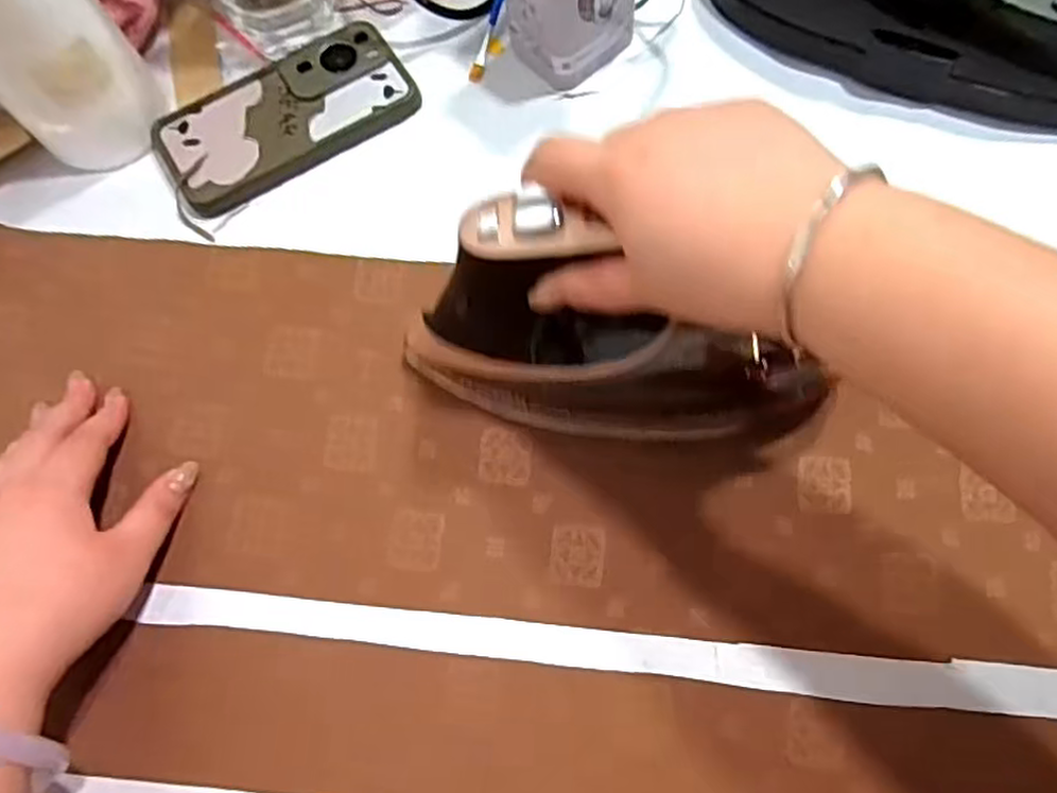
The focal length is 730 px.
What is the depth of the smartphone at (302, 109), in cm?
47.7
